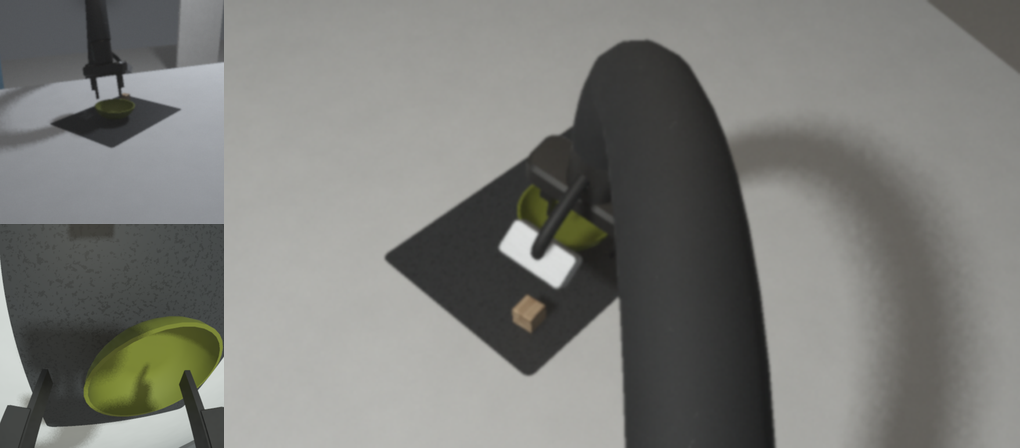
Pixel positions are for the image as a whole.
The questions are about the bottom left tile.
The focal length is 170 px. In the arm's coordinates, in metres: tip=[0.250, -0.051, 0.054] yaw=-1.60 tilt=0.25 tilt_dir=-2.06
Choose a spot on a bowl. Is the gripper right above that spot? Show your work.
Bowl: at (151, 365)
Spot straight below the gripper: (108, 348)
Gap right in the image ≈ 0.041 m
Gap up in the image ≈ -0.044 m
Image right, in the arm's axes = (cos(yaw), sin(yaw)) = (cos(-1.60), sin(-1.60)) = (-0.029, -1.000)
Image up, in the arm's axes = (-sin(yaw), cos(yaw)) = (1.000, -0.029)
Move = gap right × image right + gap up × image up = 0.041 × (-0.029, -1.000) + (-0.044) × (1.000, -0.029) = (-0.045, -0.040) m
Goal = tip + move = (0.250, -0.051) + (-0.045, -0.040) = (0.205, -0.091) m
Distance to move = √((-0.045)² + (-0.040)²) = 0.060 m
Lined up (within 0.02 m)? 0.060 ≥ 0.02, so no
